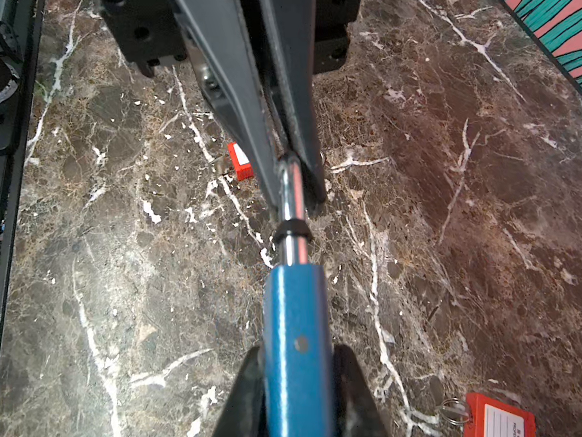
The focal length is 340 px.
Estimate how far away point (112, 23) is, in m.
0.13
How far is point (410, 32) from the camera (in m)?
0.51
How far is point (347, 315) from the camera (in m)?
0.32
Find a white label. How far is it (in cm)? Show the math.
Position in the image: (502, 423)
Edges: (483, 433), (524, 433)
Size in the image = 524 - 483 = 41 px
Real size: about 3.2 cm
Distance = focal length * real size / size in the image = 340 * 3.2 / 41 = 26.5 cm
